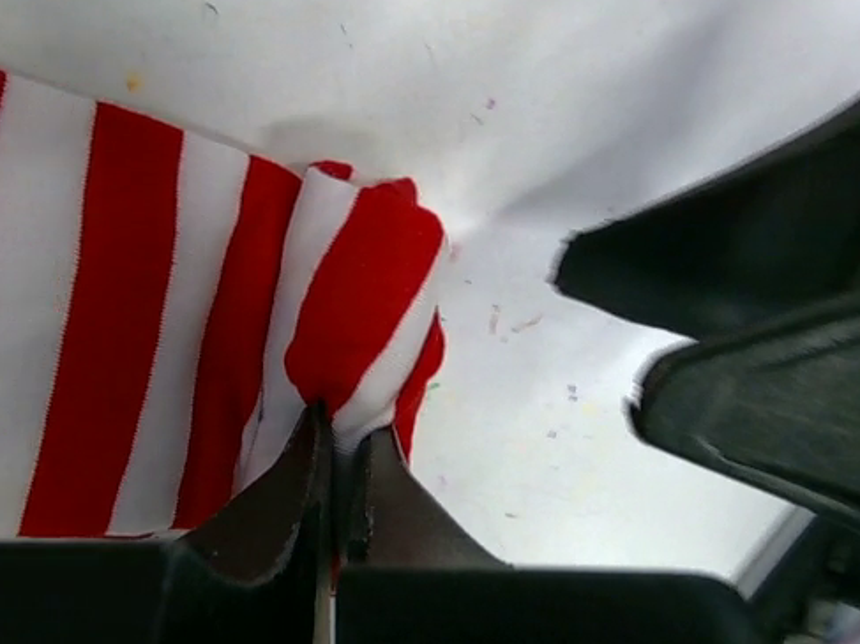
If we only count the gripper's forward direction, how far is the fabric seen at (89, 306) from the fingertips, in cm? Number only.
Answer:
0.7
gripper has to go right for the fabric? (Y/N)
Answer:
N
